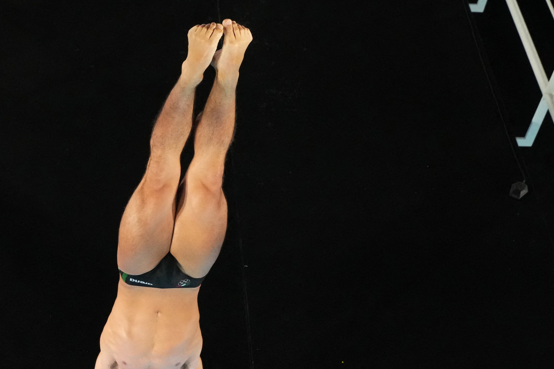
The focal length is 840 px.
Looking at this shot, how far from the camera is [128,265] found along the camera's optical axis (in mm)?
2460

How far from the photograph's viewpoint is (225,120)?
7.73ft

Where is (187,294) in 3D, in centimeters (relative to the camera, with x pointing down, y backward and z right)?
(34, -261, -28)

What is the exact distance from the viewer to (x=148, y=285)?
2.53 meters

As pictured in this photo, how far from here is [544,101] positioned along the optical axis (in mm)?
4095

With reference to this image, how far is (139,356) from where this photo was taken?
8.65 feet

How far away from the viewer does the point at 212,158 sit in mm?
2370

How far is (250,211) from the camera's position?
3636 mm

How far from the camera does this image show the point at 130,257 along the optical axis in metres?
2.42

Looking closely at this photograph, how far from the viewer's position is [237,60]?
7.44 ft
